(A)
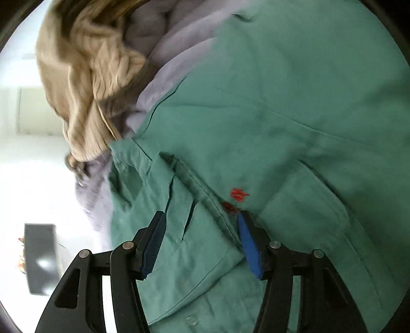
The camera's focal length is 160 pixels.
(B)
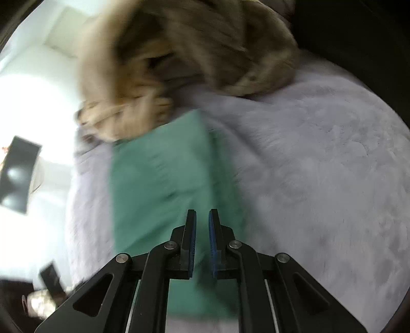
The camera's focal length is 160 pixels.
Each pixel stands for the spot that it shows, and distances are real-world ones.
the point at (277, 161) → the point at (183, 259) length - 16.1 cm
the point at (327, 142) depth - 14.9 cm
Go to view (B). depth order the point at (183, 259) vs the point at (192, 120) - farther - The point at (192, 120)
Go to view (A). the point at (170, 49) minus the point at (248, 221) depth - 8.0 cm
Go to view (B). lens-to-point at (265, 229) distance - 16.6 cm
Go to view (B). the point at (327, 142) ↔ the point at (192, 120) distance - 19.0 cm
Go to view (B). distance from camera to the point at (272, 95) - 20.5 cm
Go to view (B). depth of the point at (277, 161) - 18.0 cm
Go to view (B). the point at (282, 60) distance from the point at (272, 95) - 6.6 cm
